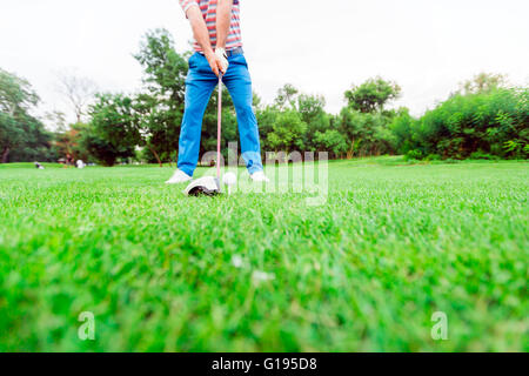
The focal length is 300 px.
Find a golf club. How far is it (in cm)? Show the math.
Position in the image: (211, 181)
Opposite edges: (205, 195), (221, 72)
Apparent size = √((221 - 205)² + (195 - 72)²) = 124 px
True size ≈ 82.1 cm
Distance = focal length · true size / apparent size = 300 · 82.1 / 124 = 198.6 cm
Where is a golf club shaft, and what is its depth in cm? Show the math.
Position in the image: (219, 127)
Opposite edges: (219, 180), (220, 73)
Apparent size = √((220 - 219)² + (180 - 73)²) = 107 px
True size ≈ 86.2 cm
Distance = focal length · true size / apparent size = 300 · 86.2 / 107 = 241.7 cm
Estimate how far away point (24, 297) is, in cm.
84.4
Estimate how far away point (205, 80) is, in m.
2.85
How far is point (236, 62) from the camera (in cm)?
288.3
